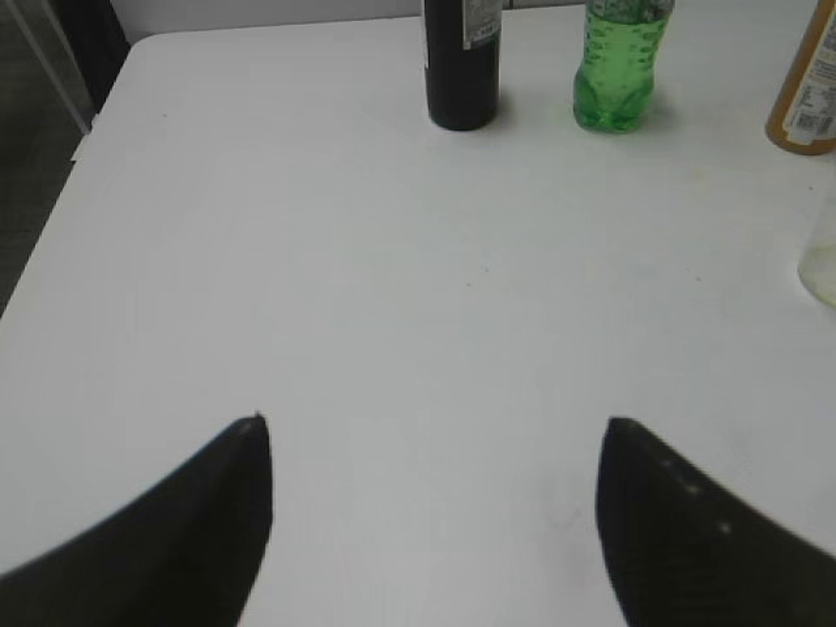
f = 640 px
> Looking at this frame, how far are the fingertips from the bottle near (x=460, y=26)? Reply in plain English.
Looks like 41 cm.
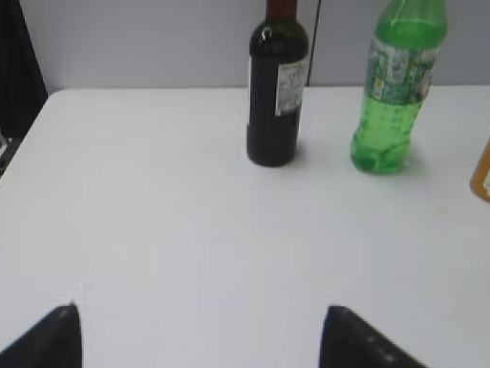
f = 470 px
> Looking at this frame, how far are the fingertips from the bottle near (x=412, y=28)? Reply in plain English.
Looks like 42 cm.
